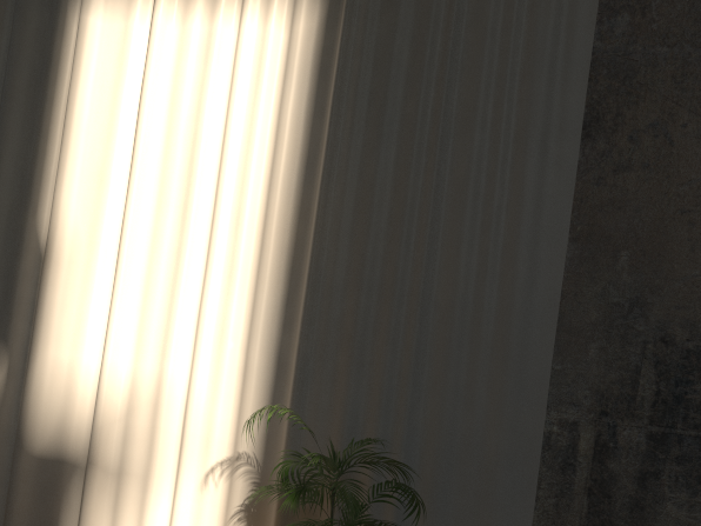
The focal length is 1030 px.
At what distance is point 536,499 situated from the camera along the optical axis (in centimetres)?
659

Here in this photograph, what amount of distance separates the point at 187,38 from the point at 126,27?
0.49 metres

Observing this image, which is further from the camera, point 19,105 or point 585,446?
point 19,105

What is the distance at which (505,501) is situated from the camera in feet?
21.3

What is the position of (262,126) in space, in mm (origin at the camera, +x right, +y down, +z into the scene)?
(-606, -931, 7169)

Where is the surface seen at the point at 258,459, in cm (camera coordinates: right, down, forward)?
(-62, 132, 684)

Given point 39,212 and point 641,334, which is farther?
point 39,212

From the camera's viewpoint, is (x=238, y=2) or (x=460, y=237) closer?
(x=460, y=237)

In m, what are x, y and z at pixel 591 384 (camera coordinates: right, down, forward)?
(1.51, 0.77, 6.64)

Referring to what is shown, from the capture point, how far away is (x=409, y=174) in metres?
6.87

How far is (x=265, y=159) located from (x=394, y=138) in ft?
2.95

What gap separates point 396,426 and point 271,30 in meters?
2.84

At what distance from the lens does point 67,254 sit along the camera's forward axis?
24.0ft

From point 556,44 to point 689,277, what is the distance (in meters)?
1.69

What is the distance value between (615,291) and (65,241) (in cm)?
377

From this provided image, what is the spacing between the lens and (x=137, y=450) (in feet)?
22.9

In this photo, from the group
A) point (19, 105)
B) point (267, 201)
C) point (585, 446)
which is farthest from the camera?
point (19, 105)

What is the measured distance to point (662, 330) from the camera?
260 inches

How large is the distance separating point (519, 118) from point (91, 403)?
3.48 meters

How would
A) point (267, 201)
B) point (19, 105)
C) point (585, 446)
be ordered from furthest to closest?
point (19, 105)
point (267, 201)
point (585, 446)

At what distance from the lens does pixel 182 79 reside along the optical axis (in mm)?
7326

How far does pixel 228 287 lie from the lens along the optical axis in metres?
7.03

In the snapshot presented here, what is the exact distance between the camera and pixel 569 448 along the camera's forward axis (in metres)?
6.60
